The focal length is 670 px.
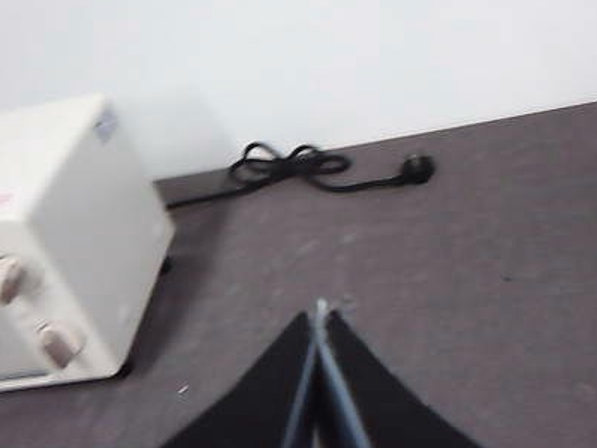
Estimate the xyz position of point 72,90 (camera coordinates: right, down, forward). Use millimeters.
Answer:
(-276, -163, 830)

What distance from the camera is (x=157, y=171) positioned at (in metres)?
0.900

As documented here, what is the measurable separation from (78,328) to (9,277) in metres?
0.073

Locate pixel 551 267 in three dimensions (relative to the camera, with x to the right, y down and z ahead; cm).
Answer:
(22.4, 3.8, 59.3)

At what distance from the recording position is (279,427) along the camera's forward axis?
0.285 ft

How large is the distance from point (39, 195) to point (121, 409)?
202 millimetres

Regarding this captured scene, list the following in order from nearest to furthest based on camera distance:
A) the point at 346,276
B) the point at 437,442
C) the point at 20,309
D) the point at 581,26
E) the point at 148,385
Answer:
the point at 437,442, the point at 20,309, the point at 148,385, the point at 346,276, the point at 581,26

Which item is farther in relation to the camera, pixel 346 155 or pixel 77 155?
pixel 346 155

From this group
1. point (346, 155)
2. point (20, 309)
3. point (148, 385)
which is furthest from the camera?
point (346, 155)

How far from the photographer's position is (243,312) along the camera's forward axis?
65.7cm

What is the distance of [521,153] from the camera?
74.1cm

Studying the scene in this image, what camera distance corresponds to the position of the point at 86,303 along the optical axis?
563 mm

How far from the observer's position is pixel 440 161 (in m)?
0.773

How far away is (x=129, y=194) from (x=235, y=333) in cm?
17.1

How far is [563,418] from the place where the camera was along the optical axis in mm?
478

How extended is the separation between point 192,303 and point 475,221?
29.7 cm

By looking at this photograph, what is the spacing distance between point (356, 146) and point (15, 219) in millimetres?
456

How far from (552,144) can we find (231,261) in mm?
377

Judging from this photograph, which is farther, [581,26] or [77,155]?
[581,26]

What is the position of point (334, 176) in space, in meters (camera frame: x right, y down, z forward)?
(0.043, -0.058, 0.808)

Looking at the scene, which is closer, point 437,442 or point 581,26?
point 437,442

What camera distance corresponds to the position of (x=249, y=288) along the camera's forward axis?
0.683 metres

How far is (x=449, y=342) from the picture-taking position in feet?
1.834
